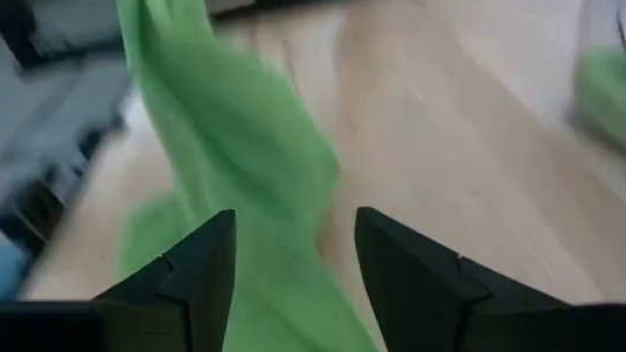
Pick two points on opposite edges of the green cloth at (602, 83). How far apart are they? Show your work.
True span ~ 5.8 cm
Edges: (602, 49), (602, 131)
Span in pixels = 131 - 49 = 82 px
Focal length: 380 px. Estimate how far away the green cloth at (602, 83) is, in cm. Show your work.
Distance from the camera = focal length * true span / span in pixels = 380 * 5.8 / 82 = 26.9 cm
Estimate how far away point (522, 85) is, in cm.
33.9
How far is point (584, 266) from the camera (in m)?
0.211
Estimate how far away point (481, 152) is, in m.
0.291
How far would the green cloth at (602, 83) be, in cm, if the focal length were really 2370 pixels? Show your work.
Distance from the camera = focal length * true span / span in pixels = 2370 * 5.8 / 82 = 167.6 cm
